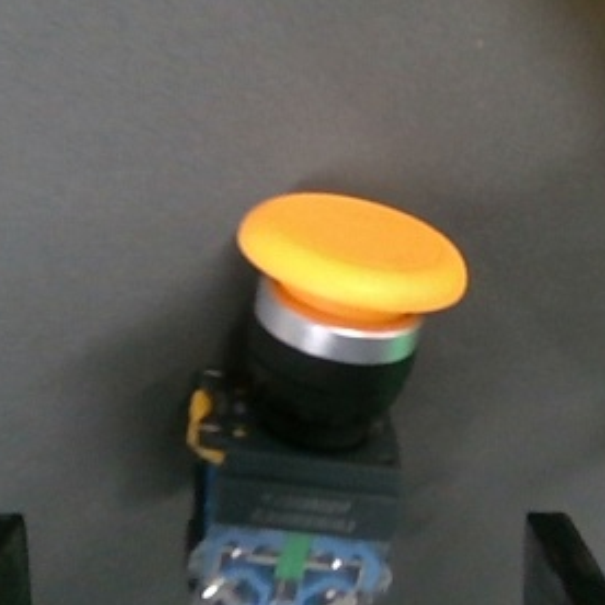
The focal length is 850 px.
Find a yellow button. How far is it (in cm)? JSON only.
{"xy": [360, 261], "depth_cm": 13.3}
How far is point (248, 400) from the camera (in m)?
0.155
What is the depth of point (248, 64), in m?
0.151
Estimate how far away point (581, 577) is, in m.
0.125
